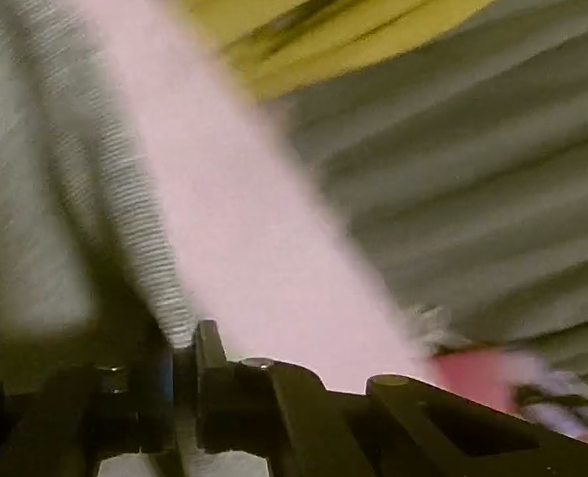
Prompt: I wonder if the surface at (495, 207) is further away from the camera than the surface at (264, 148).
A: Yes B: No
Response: A: Yes

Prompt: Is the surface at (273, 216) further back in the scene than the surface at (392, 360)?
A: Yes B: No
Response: B: No

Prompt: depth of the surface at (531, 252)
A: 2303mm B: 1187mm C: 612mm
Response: B: 1187mm

